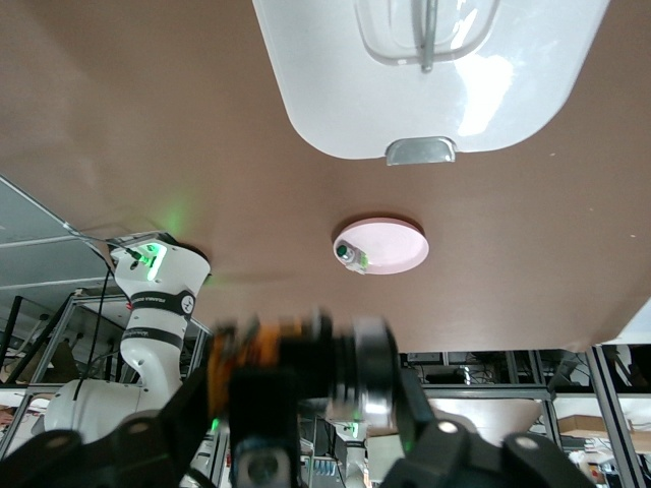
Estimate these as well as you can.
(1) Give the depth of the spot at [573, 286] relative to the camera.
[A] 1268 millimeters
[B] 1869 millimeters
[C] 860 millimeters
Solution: C
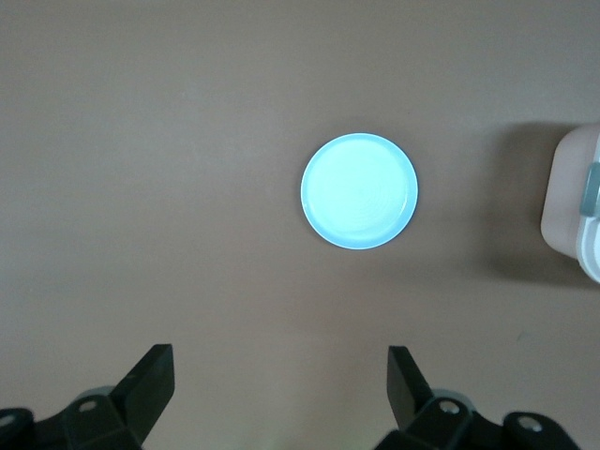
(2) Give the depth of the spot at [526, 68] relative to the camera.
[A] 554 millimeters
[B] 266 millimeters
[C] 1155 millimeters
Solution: A
